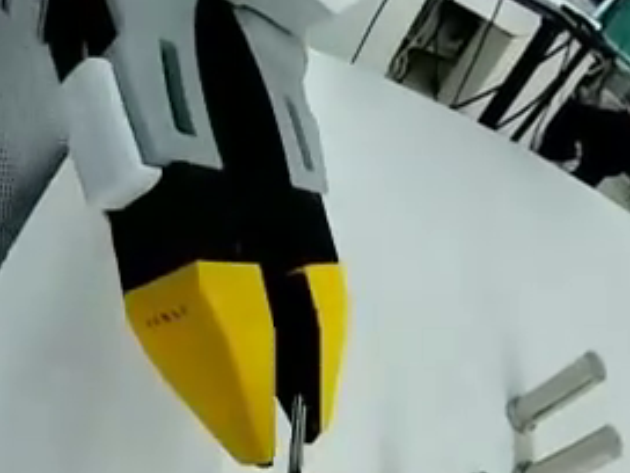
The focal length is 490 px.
In camera coordinates, the spot at pixel (x=31, y=286) has a depth of 200 mm.
The z-distance from the camera to the spot at pixel (x=547, y=237) is 436 mm.
The camera sees the spot at pixel (x=105, y=26) at a depth of 100 mm.
